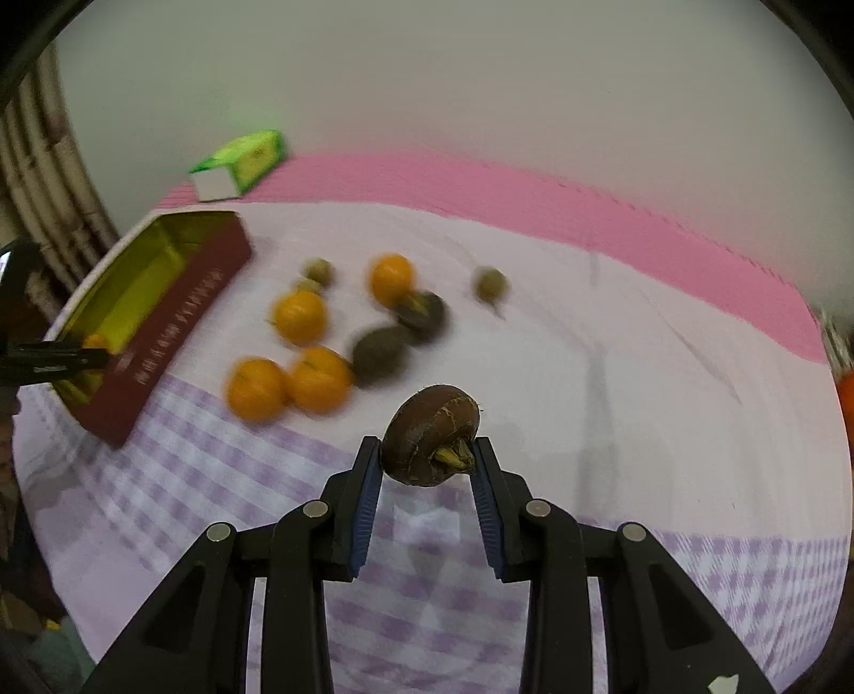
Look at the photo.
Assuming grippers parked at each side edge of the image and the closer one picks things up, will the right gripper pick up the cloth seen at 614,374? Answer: yes
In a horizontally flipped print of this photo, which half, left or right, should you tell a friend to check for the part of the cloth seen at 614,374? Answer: left
